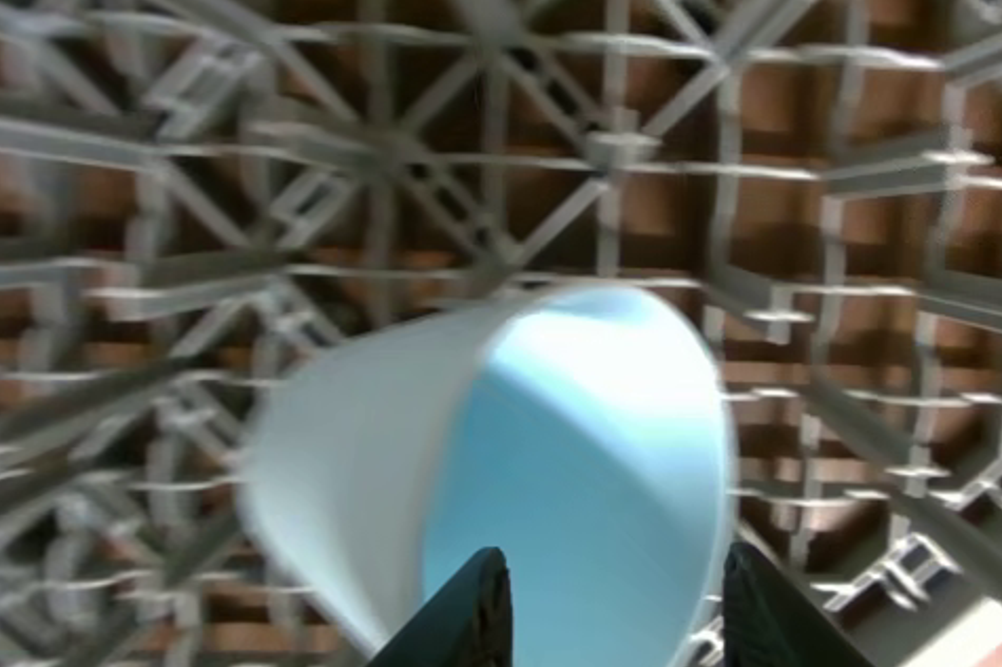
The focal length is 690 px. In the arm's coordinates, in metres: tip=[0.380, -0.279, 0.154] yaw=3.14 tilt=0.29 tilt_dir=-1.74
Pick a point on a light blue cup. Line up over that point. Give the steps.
Light blue cup: pixel (511, 425)
Going straight down, the gripper lands at: (589, 474)
Offset right in the picture: about -0.018 m
Offset up in the picture: about 0.009 m
Picture right, in the arm's axes = (cos(yaw), sin(yaw)) = (cos(3.14), sin(3.14)) = (-1.000, 0.002)
Picture up, in the arm's axes = (-sin(yaw), cos(yaw)) = (-0.002, -1.000)
Move = offset right * picture right + offset up * picture up = -0.018 * (-1.000, 0.002) + 0.009 * (-0.002, -1.000) = (0.018, -0.009) m
New position = tip + move = (0.380, -0.279) + (0.018, -0.009) = (0.398, -0.288) m
Length of the move = sqrt(0.018^2 + (-0.009)^2) = 0.02012 m
Lined up before the move (within 0.02 m)? 0.02012 >= 0.02, so no
